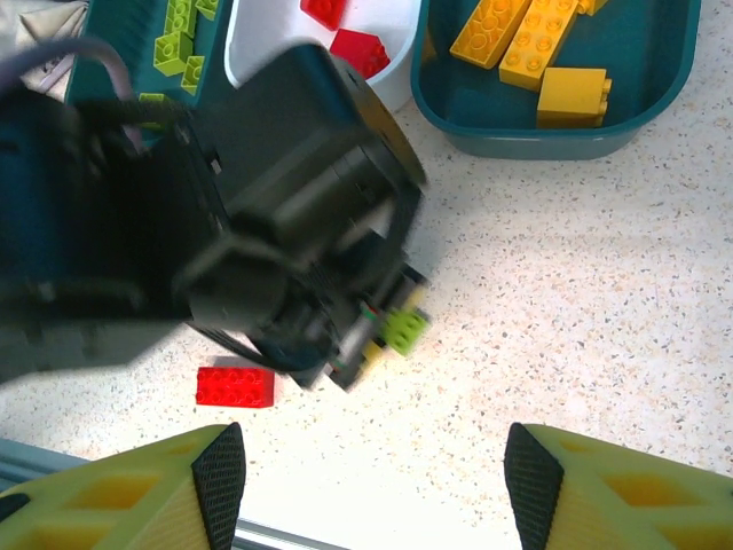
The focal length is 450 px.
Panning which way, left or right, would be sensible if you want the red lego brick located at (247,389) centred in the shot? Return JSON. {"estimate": "left"}
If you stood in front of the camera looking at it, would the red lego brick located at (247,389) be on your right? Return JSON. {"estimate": "yes"}
